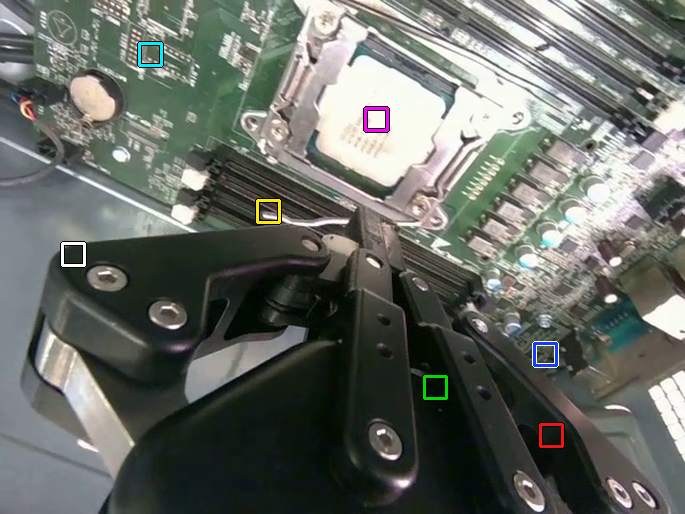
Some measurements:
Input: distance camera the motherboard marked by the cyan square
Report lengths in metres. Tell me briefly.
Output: Looks like 0.176 meters.
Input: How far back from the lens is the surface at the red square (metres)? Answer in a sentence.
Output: That's 0.096 meters.
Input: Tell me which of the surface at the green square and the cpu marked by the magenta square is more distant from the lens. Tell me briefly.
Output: Looks like the cpu marked by the magenta square.
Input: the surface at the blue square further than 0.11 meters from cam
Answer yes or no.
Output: Yes.
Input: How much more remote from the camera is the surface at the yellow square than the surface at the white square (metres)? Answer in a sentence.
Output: My estimate is 0.137 meters.
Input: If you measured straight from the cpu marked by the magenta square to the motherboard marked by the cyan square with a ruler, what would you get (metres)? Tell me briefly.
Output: Close to 0.099 meters.
